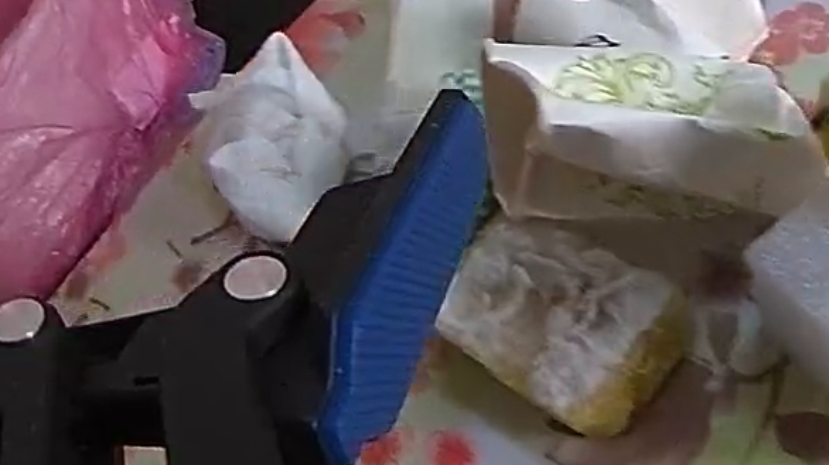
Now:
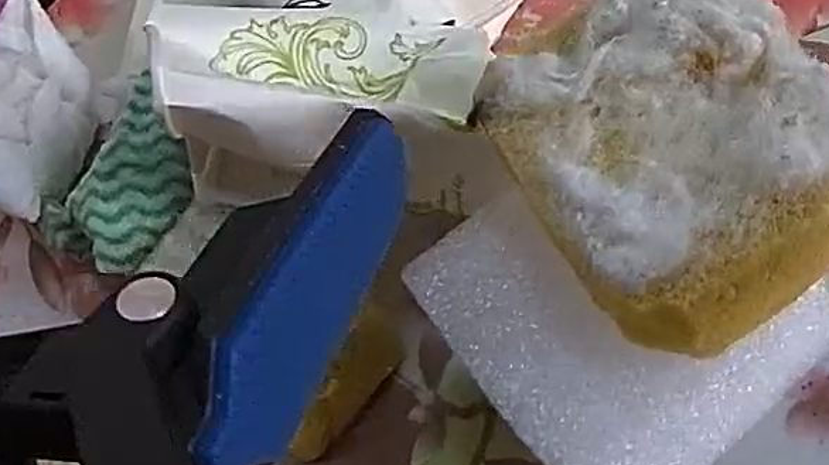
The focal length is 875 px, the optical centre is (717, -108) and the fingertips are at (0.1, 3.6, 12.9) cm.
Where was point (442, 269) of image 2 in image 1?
[775, 254]
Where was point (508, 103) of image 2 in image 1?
out of view
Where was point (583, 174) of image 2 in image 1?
out of view
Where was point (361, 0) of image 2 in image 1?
[648, 40]
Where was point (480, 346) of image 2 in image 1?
[798, 317]
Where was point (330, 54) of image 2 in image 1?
[648, 83]
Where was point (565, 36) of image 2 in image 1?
out of view
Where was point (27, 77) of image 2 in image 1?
[284, 115]
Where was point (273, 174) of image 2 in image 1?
[600, 185]
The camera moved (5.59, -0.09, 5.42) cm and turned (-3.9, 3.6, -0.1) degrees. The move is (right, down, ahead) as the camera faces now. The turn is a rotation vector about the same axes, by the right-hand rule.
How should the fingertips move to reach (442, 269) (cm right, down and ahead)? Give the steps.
Match in image 1: (775, 254)
Lens distortion: too large to triangulate
Estimated depth ≈ 15.2 cm
Right of the camera ≈ -5.3 cm
Down from the camera ≈ 7.3 cm
Offset = (right, down, depth) - fingertips = (-5.3, 7.3, 15.2) - (0.1, 3.6, 12.9) = (-5.4, 3.7, 2.3) cm
Between the fingers? no
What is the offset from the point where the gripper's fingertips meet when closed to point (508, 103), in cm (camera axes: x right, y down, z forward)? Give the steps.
Match in image 1: out of view, so can't triangulate
Estimated depth ≈ 14.7 cm
Right of the camera ≈ -3.7 cm
Down from the camera ≈ 3.7 cm
Offset = (right, down, depth) - fingertips = (-3.7, 3.7, 14.7) - (0.1, 3.6, 12.9) = (-3.8, 0.1, 1.8) cm
Between the fingers? no
